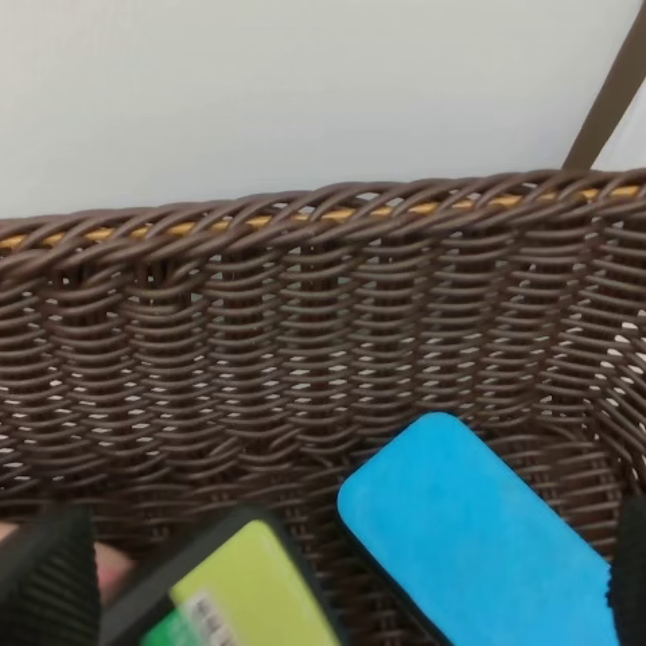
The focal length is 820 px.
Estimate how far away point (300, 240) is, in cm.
21.5
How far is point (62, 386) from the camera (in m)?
0.244
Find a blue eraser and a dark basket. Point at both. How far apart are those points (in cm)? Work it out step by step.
Blue eraser: at (482, 559), depth ≈ 23.7 cm
Dark basket: at (156, 366), depth ≈ 24.4 cm
Difference in the image plane ≈ 11.0 cm
Depth difference = 24.4 − 23.7 = 0.7 cm
Total distance = √(difference in the image plane² + depth difference²) = √(11.0² + 0.7²) = 11.0 cm
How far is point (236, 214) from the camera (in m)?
0.218
